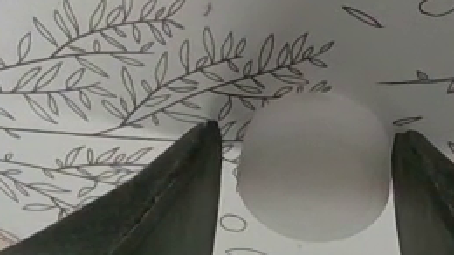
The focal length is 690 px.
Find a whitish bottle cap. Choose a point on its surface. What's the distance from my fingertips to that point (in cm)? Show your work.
Where the fingertips would meet: at (304, 141), depth ≈ 14.9 cm
Whitish bottle cap: at (313, 166), depth ≈ 14.1 cm
Forward = object depth - fingertip depth = 14.1 - 14.9 = -0.8 cm
Right of the fingertips ≈ 0.2 cm
Down from the fingertips ≈ 0.4 cm
Distance = sqrt(forward^2 + right^2 + down^2) = sqrt((-0.8)^2 + 0.2^2 + 0.4^2) = 0.9 cm
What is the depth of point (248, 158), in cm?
14.5
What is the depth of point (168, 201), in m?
0.10
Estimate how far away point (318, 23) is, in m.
0.14
